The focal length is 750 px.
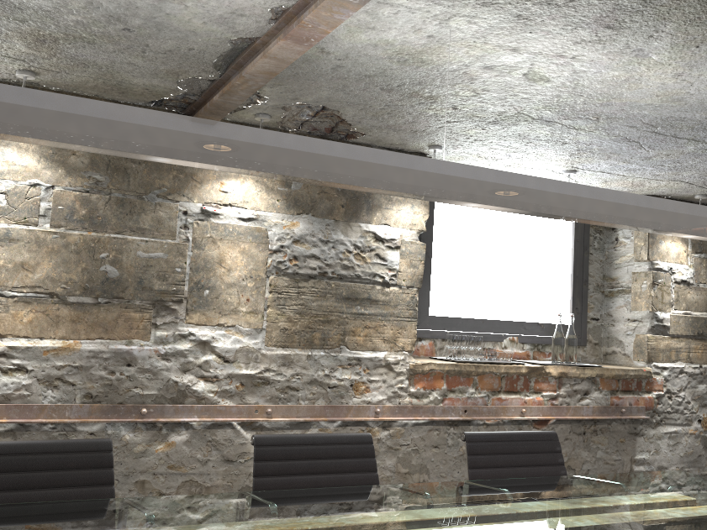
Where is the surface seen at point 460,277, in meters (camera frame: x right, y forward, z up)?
(0.64, 4.43, -0.07)

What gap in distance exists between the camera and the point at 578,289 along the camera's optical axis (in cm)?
478

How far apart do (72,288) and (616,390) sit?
3.07 m

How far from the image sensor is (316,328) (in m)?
3.61

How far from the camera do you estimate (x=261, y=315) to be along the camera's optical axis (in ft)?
11.5

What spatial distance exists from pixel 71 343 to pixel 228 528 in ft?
4.91

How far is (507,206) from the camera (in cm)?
224

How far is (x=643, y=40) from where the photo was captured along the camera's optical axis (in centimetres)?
220

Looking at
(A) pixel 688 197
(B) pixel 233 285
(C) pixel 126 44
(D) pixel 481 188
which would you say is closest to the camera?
(D) pixel 481 188

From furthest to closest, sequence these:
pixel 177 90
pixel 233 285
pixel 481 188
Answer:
pixel 233 285, pixel 177 90, pixel 481 188

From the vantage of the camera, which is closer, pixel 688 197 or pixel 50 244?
pixel 50 244

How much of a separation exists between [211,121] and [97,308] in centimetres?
160

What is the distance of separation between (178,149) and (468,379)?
8.30ft

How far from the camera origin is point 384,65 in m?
2.58

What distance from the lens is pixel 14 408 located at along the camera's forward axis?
301 cm

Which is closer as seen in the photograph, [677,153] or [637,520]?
[637,520]

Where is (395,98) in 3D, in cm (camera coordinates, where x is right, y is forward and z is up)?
(17, 295, 66)

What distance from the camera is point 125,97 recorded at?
3.20m

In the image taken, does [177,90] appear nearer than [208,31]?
No

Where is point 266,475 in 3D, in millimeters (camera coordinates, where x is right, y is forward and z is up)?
(-301, 2629, -734)

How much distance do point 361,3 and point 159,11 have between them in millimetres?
712

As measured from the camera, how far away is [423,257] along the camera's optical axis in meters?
3.86

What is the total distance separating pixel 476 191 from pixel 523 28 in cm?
50
